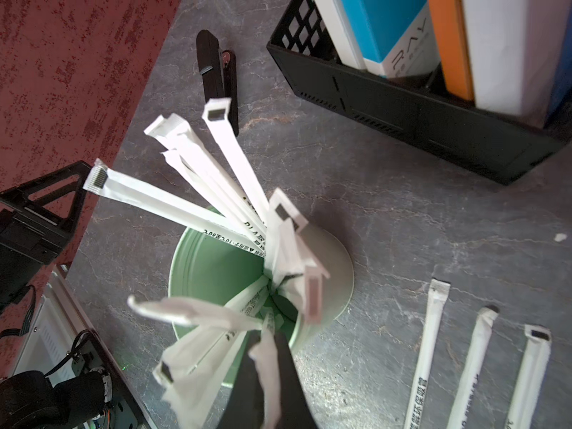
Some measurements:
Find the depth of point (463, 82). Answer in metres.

0.169 m

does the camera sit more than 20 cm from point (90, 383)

yes

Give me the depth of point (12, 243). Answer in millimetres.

207 mm

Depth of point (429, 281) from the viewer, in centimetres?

24.0 cm

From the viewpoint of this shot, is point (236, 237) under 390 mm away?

yes

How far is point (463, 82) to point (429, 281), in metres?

0.160 m

